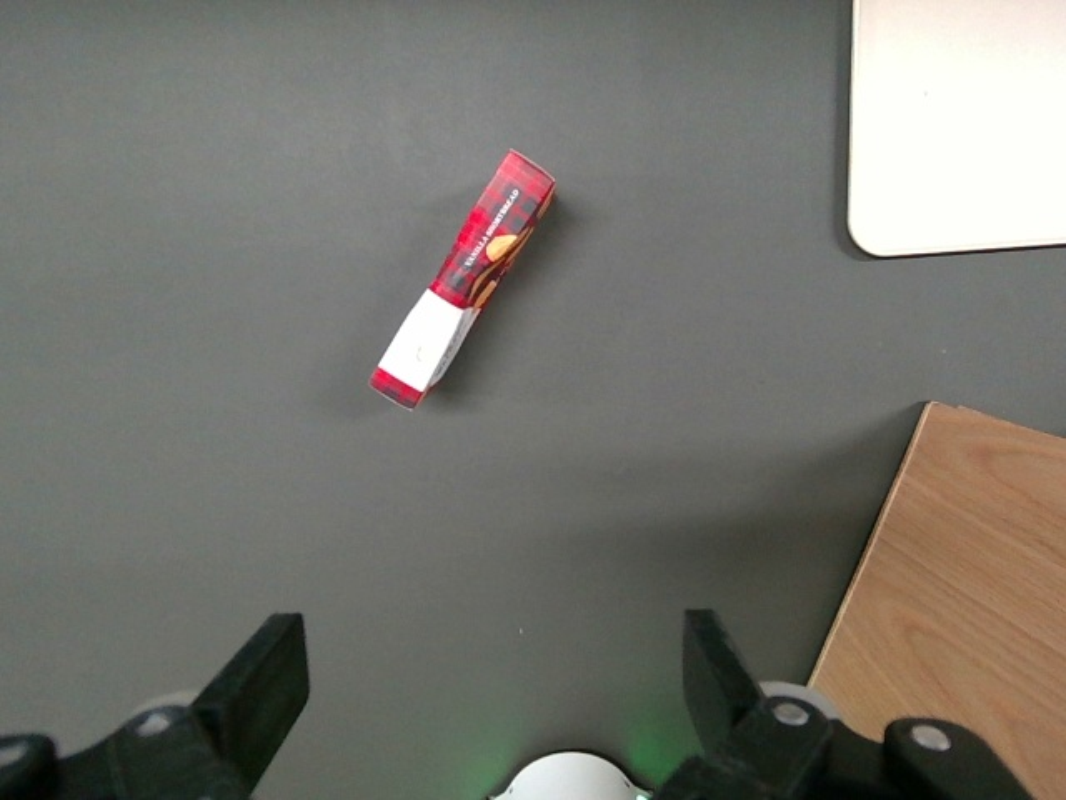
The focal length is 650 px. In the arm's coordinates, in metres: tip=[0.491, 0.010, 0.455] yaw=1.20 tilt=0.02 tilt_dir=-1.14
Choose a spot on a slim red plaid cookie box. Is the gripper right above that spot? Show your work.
Slim red plaid cookie box: at (517, 199)
Going straight down, the gripper lands at: (529, 377)
Error right in the picture ≈ -0.003 m
Error up in the picture ≈ 0.147 m
Picture right, in the arm's axes = (cos(yaw), sin(yaw)) = (cos(1.20), sin(1.20)) = (0.362, 0.932)
Picture up, in the arm's axes = (-sin(yaw), cos(yaw)) = (-0.932, 0.362)
Move = error right × picture right + error up × picture up = -0.003 × (0.362, 0.932) + 0.147 × (-0.932, 0.362) = (-0.138, 0.050) m
New position = tip + move = (0.491, 0.010) + (-0.138, 0.050) = (0.353, 0.060) m
Distance to move = √((-0.138)² + 0.050²) = 0.147 m
Lined up (within 0.02 m)? 0.147 ≥ 0.02, so no
